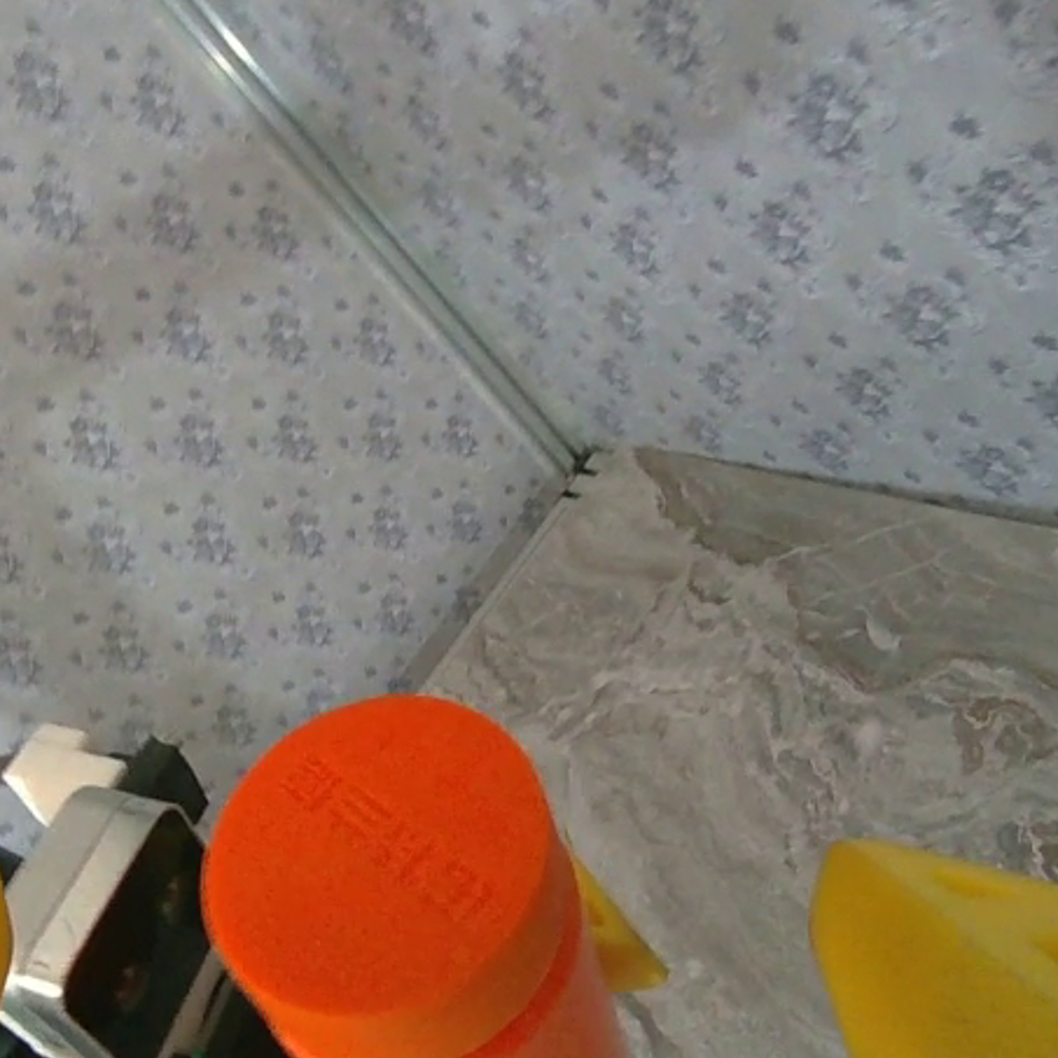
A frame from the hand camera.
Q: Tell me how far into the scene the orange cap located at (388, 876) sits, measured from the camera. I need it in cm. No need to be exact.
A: About 12 cm from the camera.
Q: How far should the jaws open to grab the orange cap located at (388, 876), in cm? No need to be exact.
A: Just about 5 cm.
